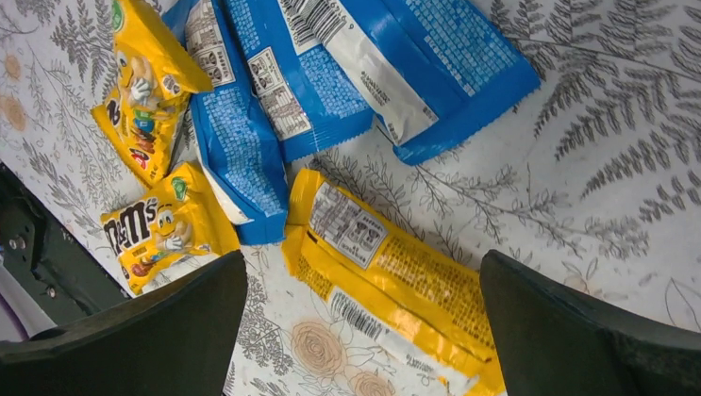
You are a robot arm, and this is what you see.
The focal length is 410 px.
[request] What is the depth value of the spot at x=148, y=18?
[reply] roughly 19.0 cm
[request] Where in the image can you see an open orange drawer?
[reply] I can't see the open orange drawer here.
[request] What's the distance to the spot at x=466, y=379 from the camera position?
[reply] roughly 17.7 cm
